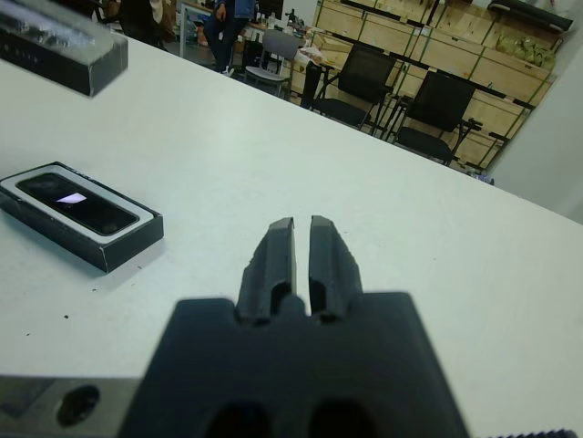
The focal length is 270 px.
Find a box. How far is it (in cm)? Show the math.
Pixel: (96, 223)
Opposite edges: (7, 177), (144, 248)
Apparent span = √((144 - 7)² + (248 - 177)²) = 154 px
True span ≈ 11.1 cm
Depth = focal length · true span / apparent span = 270 · 11.1 / 154 = 19.5 cm
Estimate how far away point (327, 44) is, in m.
3.513
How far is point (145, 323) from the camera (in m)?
0.158
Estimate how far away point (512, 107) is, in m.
3.059
